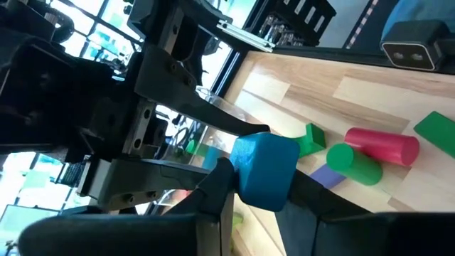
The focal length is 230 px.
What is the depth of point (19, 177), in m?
3.574
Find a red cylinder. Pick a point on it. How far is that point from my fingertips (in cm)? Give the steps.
Where the fingertips would meet: at (251, 170), depth ≈ 11.0 cm
Red cylinder: at (392, 148), depth ≈ 21.8 cm
Forward = object depth − fingertip depth = 21.8 − 11.0 = 10.8 cm
Right of the fingertips ≈ 14.6 cm
Down from the fingertips ≈ -0.2 cm
Distance = √(forward² + right² + down²) = √(10.8² + 14.6² + (-0.2)²) = 18.2 cm
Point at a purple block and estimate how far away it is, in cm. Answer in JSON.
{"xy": [325, 176], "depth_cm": 27.9}
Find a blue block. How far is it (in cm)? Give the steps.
Location: (264, 155)
Edge pixels: (251, 205), (270, 133)
Span in the image = √((270 − 251)² + (205 − 133)²) = 74 px
Physical span ≈ 2.4 cm
Depth = focal length × physical span ÷ span in the image = 230 × 2.4 ÷ 74 = 7.5 cm
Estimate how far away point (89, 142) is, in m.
0.131
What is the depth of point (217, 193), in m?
0.070
